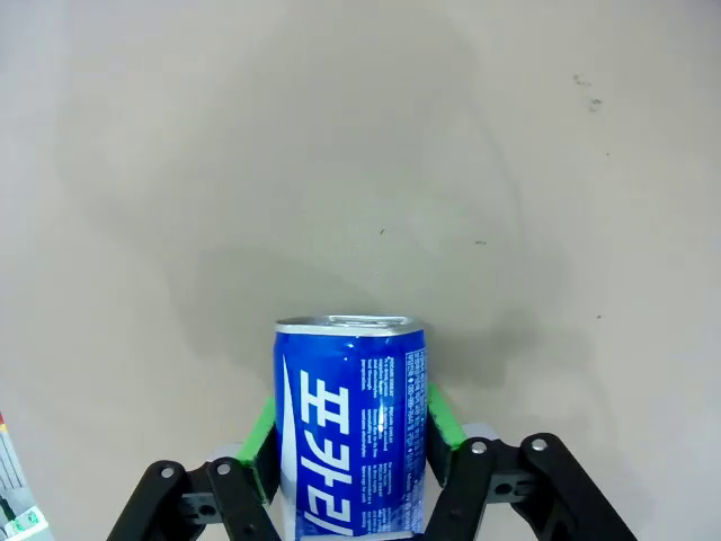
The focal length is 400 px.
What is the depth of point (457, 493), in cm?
8.3
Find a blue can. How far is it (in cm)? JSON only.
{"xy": [352, 380], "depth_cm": 10.2}
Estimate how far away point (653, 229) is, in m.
0.147
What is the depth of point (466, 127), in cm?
16.0
